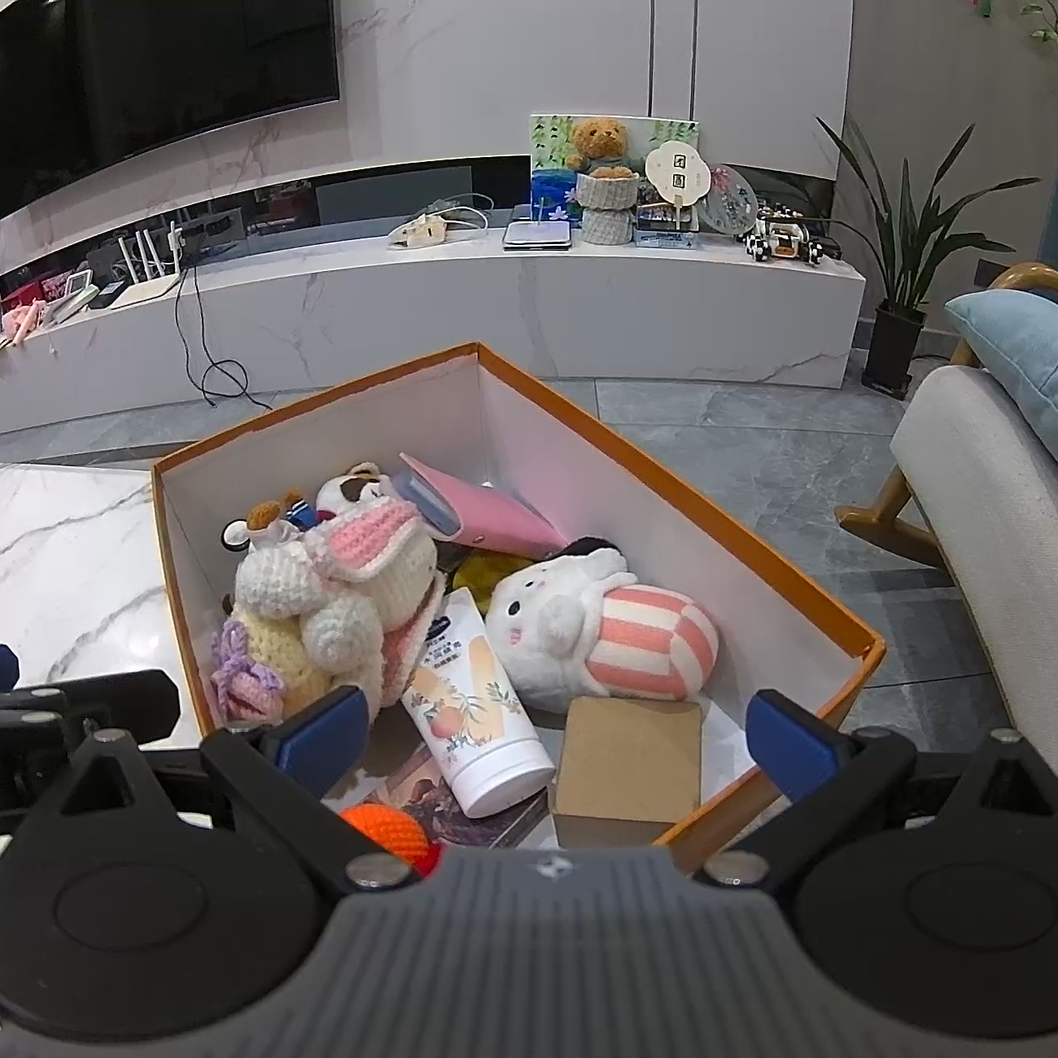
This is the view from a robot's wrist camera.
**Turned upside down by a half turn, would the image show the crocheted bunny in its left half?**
No.

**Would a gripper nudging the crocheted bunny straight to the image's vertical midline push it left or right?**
Right.

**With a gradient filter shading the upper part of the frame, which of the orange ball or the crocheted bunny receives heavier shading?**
The crocheted bunny.

